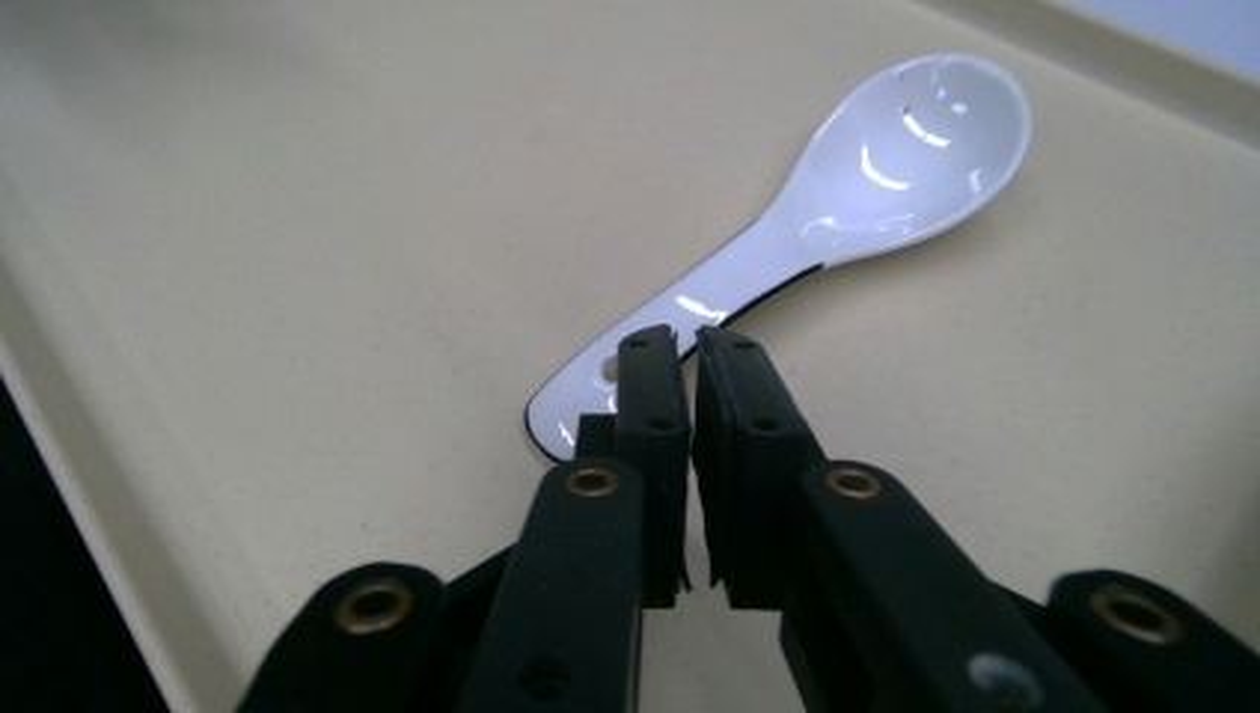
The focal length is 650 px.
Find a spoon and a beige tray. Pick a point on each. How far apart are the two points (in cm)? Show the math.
Spoon: at (910, 155), depth ~ 15.7 cm
Beige tray: at (349, 200), depth ~ 16.8 cm
Offset in the image plane ~ 14.2 cm
Depth offset = 16.8 - 15.7 = 1.1 cm
Total distance = sqrt(offset in the image plane**2 + depth offset**2) = sqrt(14.2**2 + 1.1**2) = 14.2 cm
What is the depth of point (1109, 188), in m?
0.163
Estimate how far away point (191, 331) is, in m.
0.147
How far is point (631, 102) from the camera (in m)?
0.187
